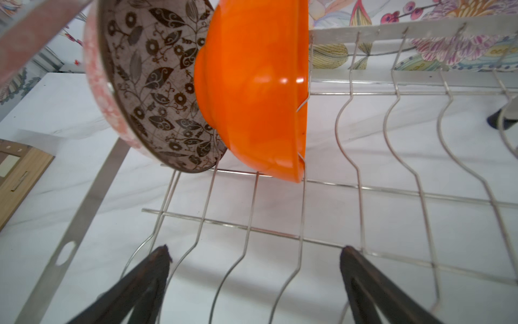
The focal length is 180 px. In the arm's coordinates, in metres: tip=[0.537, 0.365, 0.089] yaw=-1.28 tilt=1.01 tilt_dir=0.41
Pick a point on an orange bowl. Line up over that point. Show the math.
Orange bowl: at (251, 65)
Where the gripper would land: (269, 263)
Error right in the picture ≈ 0.010 m (measured in the arm's xy plane; from this camera angle, the point appears left of the landing spot)
Error up in the picture ≈ 0.059 m
Picture right, in the arm's axes = (cos(yaw), sin(yaw)) = (cos(-1.28), sin(-1.28)) = (0.287, -0.958)
Picture up, in the arm's axes = (-sin(yaw), cos(yaw)) = (0.958, 0.287)
Move = error right · picture right + error up · picture up = 0.010 · (0.287, -0.958) + 0.059 · (0.958, 0.287) = (0.059, 0.007) m
New position = tip + move = (0.537, 0.365) + (0.059, 0.007) = (0.596, 0.372) m
Distance to move = √(0.059² + 0.007²) = 0.059 m
Lined up to begin with (within 0.02 m)? 0.059 ≥ 0.02, so no
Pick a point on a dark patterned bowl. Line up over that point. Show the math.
Dark patterned bowl: at (144, 37)
Where the gripper would land: (269, 263)
Error right in the picture ≈ -0.070 m
Error up in the picture ≈ 0.125 m
Picture right, in the arm's axes = (cos(yaw), sin(yaw)) = (cos(-1.28), sin(-1.28)) = (0.287, -0.958)
Picture up, in the arm's axes = (-sin(yaw), cos(yaw)) = (0.958, 0.287)
Move = error right · picture right + error up · picture up = -0.070 · (0.287, -0.958) + 0.125 · (0.958, 0.287) = (0.100, 0.103) m
New position = tip + move = (0.537, 0.365) + (0.100, 0.103) = (0.637, 0.468) m
Distance to move = √(0.100² + 0.103²) = 0.144 m
Lined up to begin with (within 0.02 m)? 0.144 ≥ 0.02, so no
